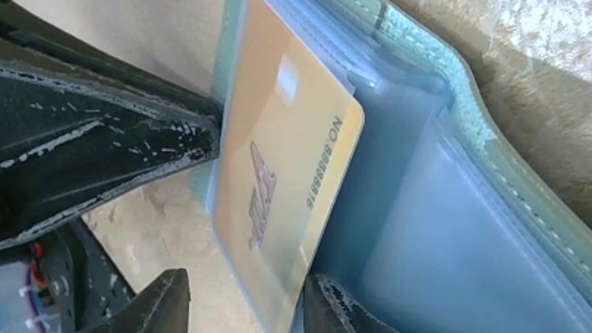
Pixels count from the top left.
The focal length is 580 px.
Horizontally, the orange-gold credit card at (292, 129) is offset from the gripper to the right.
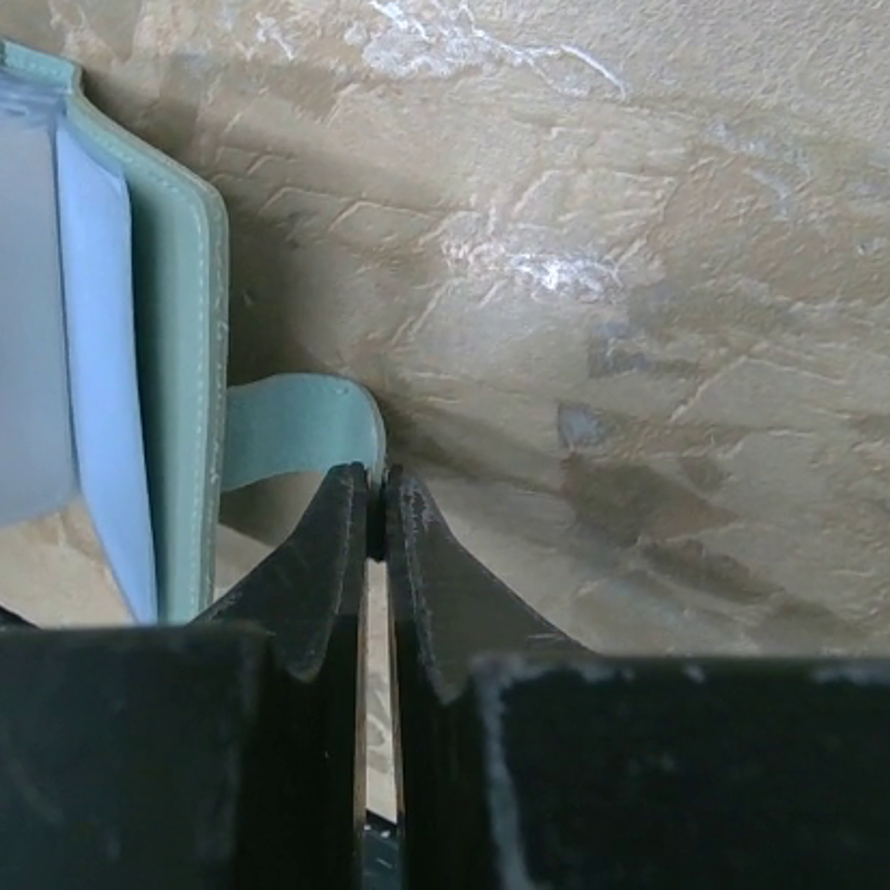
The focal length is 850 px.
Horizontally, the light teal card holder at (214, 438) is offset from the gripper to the left.
